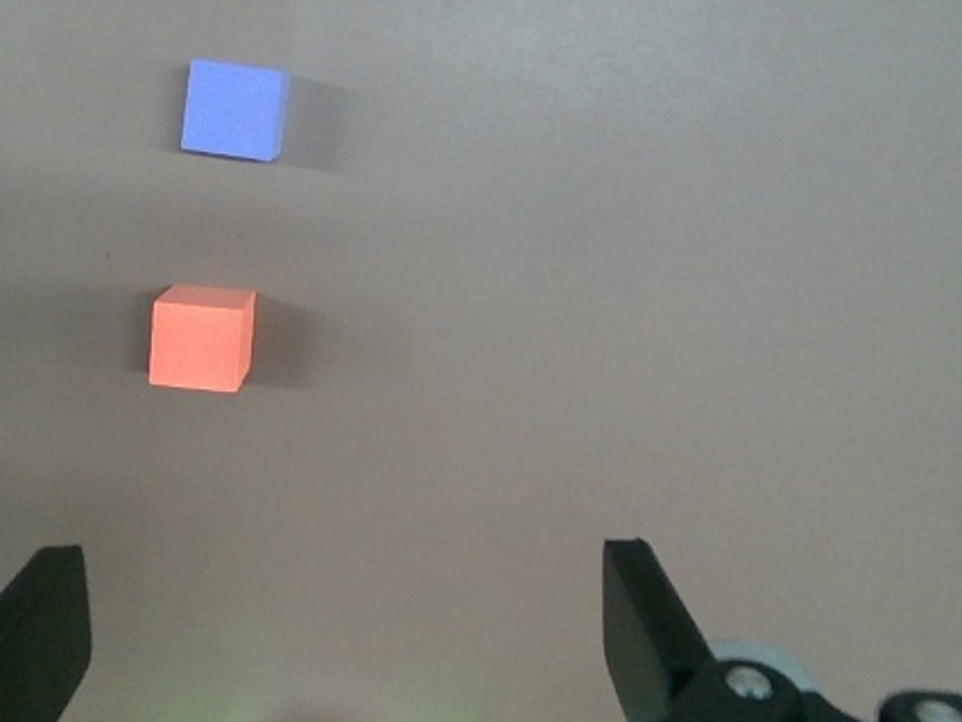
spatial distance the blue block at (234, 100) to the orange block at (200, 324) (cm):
15
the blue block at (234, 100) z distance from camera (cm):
58
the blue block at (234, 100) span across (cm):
7
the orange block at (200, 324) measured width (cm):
7
